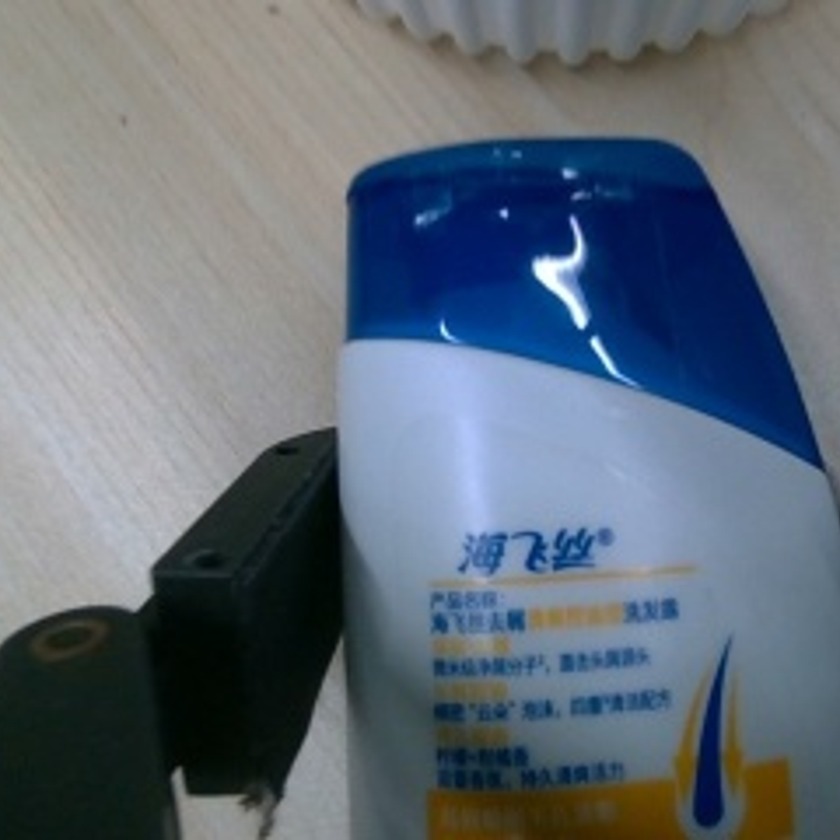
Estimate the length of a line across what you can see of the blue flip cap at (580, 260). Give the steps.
Real size ≈ 4.7 cm
Edges: (352, 198), (767, 311)
Apparent size = sqrt((767 - 352)^2 + (311 - 198)^2) = 430 px
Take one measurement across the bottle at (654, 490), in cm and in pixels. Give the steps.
Real size ≈ 5.0 cm
Edges: (344, 501), (827, 485)
Apparent size = sqrt((827 - 344)^2 + (501 - 485)^2) = 483 px
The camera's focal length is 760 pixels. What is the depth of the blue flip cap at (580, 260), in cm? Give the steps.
Distance = focal length * real size / apparent size = 760 * 4.7 / 430 = 8.3 cm
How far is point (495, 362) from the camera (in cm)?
7.6
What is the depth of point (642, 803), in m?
0.069
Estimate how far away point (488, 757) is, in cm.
7.0
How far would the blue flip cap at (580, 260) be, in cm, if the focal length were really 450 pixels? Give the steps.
Distance = focal length * real size / apparent size = 450 * 4.7 / 430 = 4.9 cm
